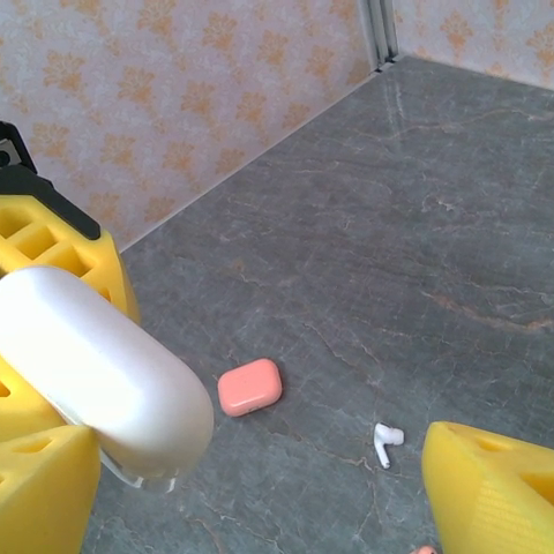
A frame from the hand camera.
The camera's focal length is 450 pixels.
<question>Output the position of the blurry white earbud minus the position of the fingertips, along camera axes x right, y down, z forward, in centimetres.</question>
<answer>(9.9, 9.4, 25.2)</answer>
